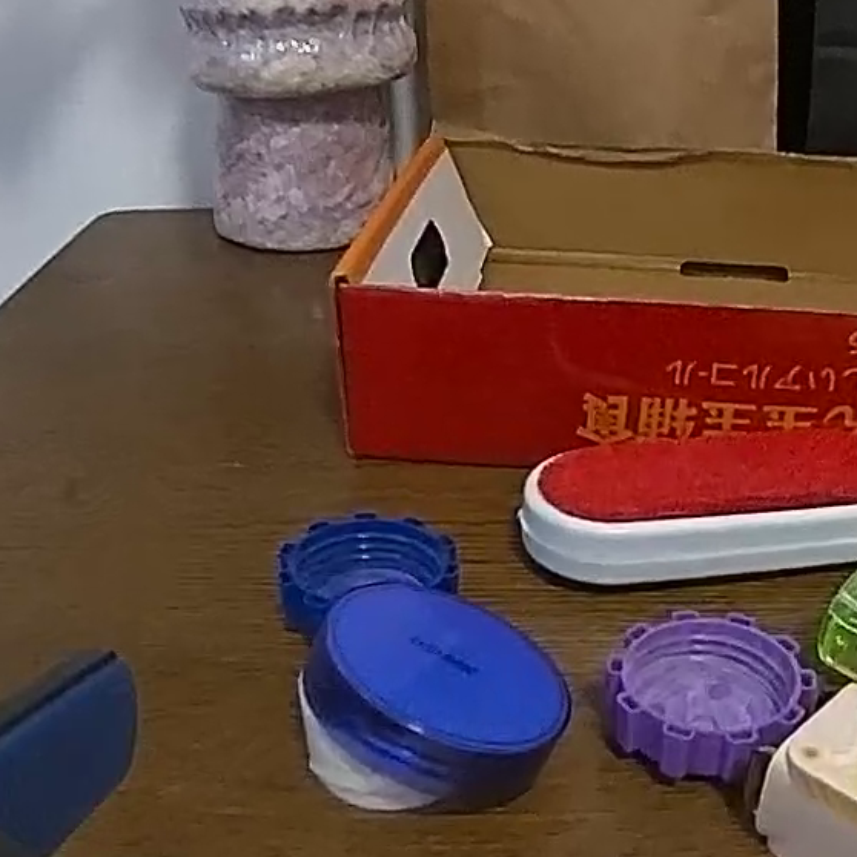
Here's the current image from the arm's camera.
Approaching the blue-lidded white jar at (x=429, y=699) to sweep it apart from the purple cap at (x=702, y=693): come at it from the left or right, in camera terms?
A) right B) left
A
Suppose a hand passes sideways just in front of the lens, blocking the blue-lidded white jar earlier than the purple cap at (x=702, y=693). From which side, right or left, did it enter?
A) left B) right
A
